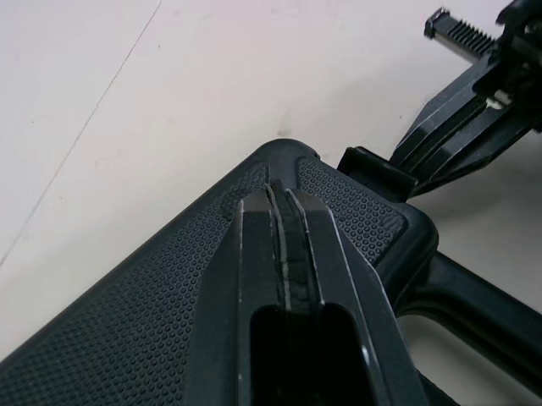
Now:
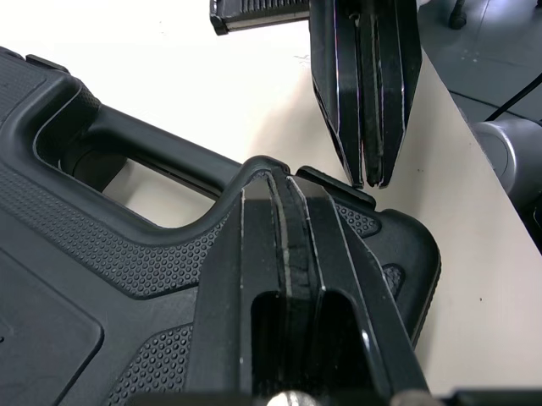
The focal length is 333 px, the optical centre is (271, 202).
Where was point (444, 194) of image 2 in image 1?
out of view
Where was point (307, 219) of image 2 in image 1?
on the gripper
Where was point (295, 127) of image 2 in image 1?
out of view
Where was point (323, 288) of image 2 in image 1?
on the gripper
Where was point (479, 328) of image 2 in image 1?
out of view
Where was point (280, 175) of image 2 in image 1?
on the gripper
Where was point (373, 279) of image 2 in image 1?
on the gripper
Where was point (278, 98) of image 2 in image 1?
out of view
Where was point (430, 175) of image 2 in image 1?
out of view
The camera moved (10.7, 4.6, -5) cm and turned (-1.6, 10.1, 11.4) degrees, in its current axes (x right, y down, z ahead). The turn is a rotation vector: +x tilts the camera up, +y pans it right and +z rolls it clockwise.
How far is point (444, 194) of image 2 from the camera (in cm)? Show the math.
Same point in image 1: out of view, so can't triangulate
Depth by eye: about 15.2 cm
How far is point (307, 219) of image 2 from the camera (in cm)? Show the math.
Same point in image 1: it moves with the camera, so can't triangulate
Depth by eye: about 6.9 cm
